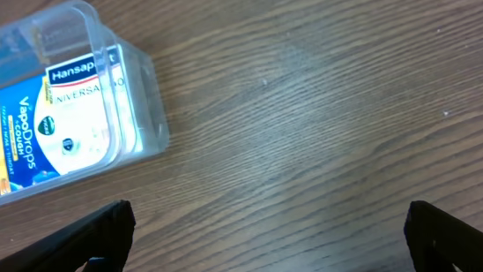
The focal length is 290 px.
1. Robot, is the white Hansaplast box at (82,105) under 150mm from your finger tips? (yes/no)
no
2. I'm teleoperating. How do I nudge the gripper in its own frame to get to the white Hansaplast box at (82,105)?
left 171mm; down 33mm; forward 169mm
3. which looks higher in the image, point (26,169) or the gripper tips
point (26,169)
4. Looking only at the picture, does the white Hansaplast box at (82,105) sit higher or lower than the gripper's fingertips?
higher
